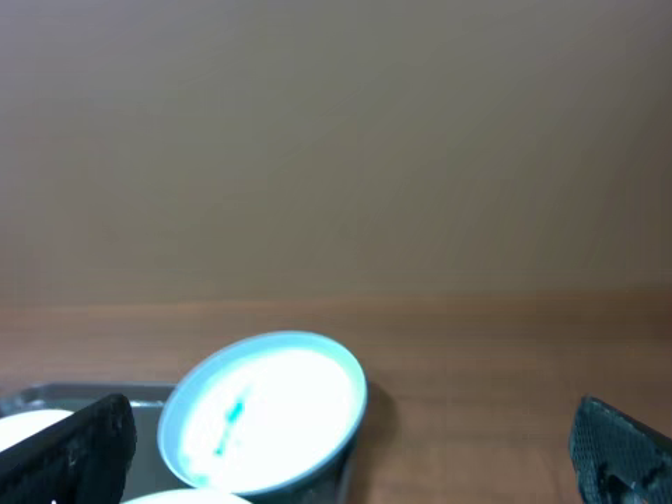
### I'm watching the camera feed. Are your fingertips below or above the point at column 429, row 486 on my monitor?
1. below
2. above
2. above

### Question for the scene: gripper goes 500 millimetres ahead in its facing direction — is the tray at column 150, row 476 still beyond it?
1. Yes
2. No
2. No

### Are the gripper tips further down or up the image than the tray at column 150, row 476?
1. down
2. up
2. up

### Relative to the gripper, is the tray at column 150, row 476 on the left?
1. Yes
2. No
1. Yes

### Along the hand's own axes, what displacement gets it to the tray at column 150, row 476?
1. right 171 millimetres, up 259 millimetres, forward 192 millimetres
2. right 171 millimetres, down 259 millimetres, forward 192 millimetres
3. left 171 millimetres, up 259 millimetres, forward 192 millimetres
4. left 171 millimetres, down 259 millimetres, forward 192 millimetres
4. left 171 millimetres, down 259 millimetres, forward 192 millimetres

